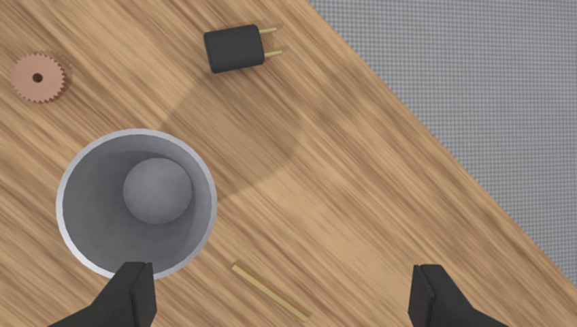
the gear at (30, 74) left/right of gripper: left
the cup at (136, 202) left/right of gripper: left
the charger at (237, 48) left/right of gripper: left
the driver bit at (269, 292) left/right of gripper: left
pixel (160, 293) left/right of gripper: left
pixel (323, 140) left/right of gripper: right
